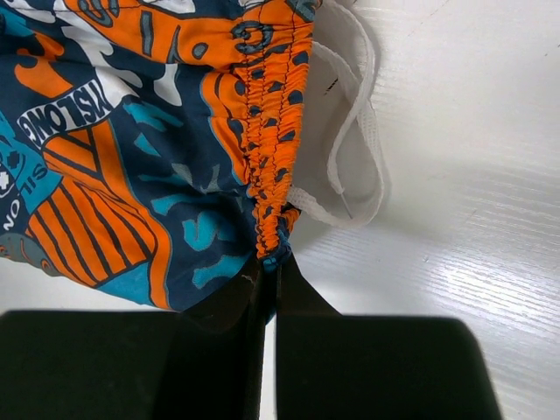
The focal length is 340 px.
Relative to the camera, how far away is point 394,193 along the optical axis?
165 mm

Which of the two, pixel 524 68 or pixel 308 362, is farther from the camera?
pixel 524 68

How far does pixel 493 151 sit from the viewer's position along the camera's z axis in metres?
0.14

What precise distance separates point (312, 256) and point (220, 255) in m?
0.07

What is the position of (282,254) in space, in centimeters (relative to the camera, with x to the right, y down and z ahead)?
(-0.2, 1.7, 12.7)

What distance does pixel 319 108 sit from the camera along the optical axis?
16.4cm

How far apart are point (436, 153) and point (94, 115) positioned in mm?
147

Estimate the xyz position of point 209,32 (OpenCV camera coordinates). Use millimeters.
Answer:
(-27, -63, 121)

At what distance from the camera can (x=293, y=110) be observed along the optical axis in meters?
0.12

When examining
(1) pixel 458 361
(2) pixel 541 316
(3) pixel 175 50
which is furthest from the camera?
(2) pixel 541 316

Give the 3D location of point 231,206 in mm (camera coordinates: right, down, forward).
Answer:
(-23, -1, 141)

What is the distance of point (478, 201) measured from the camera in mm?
152

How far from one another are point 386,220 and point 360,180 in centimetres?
2.4

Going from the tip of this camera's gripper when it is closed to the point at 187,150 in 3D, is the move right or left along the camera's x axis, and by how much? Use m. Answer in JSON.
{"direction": "left", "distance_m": 0.034}

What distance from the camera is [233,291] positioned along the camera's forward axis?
93 mm

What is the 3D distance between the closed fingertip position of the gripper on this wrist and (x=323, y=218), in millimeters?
28

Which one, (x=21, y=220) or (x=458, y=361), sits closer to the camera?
(x=458, y=361)

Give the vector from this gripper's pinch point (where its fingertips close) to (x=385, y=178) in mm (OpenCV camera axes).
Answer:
(53, -34, 15)

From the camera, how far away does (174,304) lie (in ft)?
0.45

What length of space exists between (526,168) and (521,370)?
10.4cm

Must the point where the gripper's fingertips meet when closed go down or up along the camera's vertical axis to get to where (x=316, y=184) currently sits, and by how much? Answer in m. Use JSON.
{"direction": "up", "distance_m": 0.032}

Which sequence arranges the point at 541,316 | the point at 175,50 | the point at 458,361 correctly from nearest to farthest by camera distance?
1. the point at 458,361
2. the point at 175,50
3. the point at 541,316

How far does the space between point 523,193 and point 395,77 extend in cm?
7.4

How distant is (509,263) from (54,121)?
0.21m

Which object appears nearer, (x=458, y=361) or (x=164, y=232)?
(x=458, y=361)

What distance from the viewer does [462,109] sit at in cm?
14.3

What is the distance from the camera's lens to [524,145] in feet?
0.46
